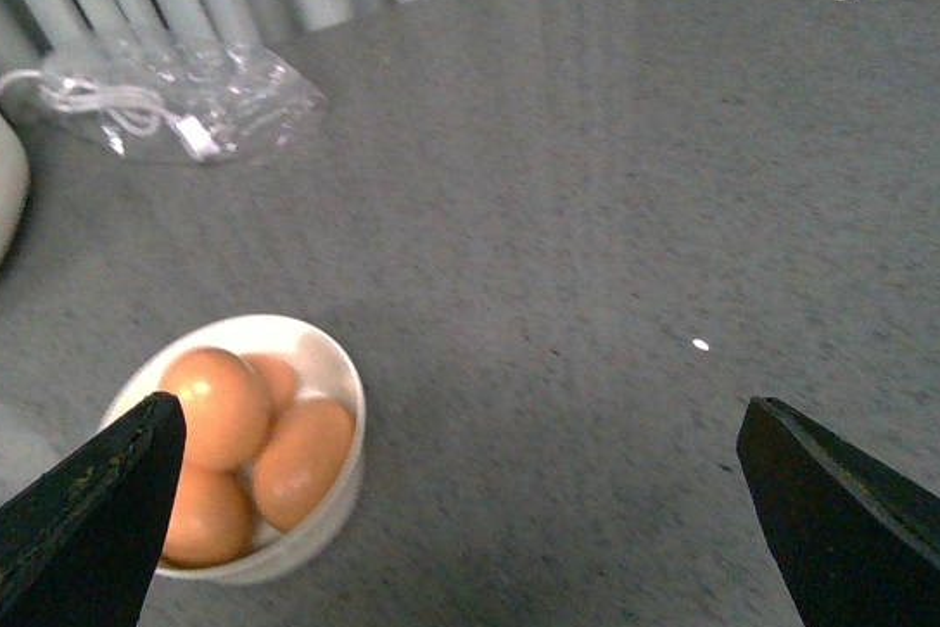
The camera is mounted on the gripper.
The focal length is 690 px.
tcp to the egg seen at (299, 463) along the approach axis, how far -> Around 0.118 meters.
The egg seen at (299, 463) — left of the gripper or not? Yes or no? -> Yes.
